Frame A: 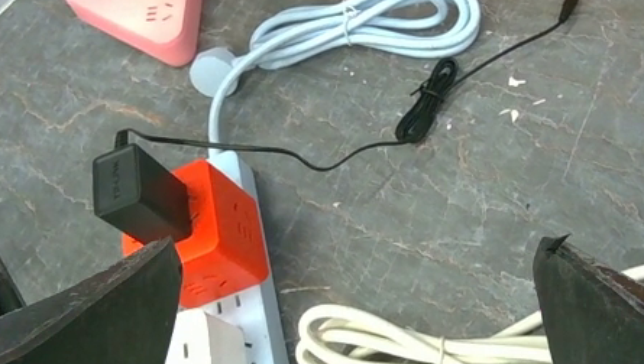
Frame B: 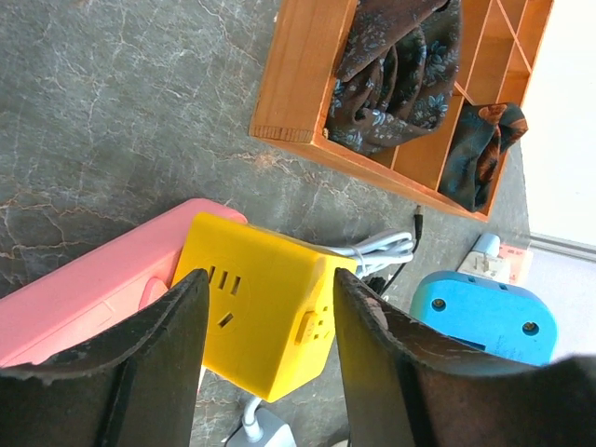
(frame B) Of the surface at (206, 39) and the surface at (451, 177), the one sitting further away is the surface at (451, 177).
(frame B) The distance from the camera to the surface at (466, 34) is 0.335 meters.
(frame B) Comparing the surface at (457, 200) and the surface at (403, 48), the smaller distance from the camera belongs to the surface at (403, 48).
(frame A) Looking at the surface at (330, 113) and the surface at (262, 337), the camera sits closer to the surface at (262, 337).
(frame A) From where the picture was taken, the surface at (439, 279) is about 0.365 meters away.
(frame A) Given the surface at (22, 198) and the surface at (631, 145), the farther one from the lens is the surface at (22, 198).
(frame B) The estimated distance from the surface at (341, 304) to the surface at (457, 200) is 0.261 meters.
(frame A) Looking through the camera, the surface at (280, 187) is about 0.438 meters away.
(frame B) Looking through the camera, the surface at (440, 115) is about 0.256 meters away.
